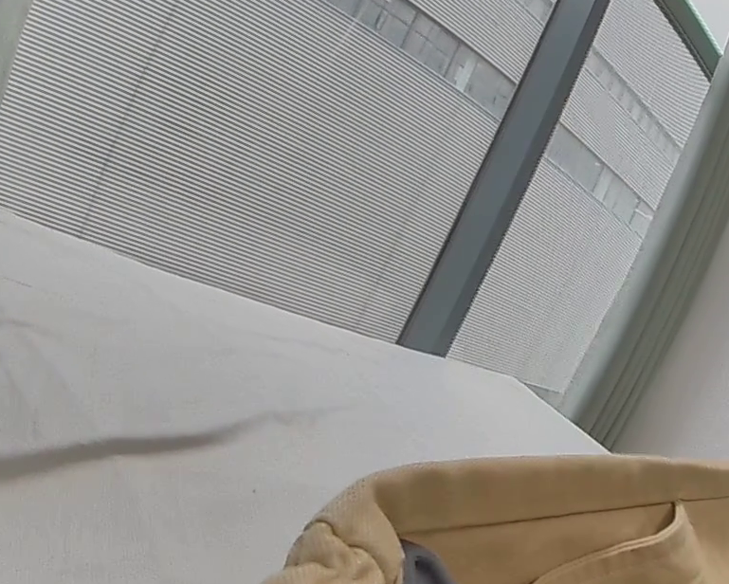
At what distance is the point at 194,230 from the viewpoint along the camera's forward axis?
116.1 cm

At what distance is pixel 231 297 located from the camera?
1093 mm

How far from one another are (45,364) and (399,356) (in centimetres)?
90.7

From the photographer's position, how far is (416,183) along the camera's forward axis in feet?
4.66

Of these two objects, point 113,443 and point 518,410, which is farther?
point 518,410

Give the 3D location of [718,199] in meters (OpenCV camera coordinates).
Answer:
(1.463, -0.384, 1.737)

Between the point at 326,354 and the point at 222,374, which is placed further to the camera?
the point at 326,354

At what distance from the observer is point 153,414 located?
49.9 cm

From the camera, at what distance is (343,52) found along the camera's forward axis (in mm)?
1184

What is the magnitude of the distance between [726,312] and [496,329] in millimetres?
1071

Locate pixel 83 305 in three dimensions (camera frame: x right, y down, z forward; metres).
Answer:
(-0.413, 0.020, 0.662)

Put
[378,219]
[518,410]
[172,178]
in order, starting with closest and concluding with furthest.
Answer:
[172,178] < [518,410] < [378,219]

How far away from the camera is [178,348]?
697 millimetres

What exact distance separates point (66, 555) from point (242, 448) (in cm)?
25.5

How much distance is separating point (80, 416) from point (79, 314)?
24.8 cm

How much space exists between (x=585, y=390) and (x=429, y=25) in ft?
4.51

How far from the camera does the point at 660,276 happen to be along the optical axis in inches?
67.24

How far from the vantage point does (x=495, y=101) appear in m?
1.45

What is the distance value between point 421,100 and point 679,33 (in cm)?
120.9

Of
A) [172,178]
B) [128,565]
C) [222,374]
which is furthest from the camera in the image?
[172,178]

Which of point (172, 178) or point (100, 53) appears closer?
point (100, 53)

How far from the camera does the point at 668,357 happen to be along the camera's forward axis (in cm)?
188.5

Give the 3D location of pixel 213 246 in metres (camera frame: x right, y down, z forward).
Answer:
(-0.378, -0.115, 1.196)
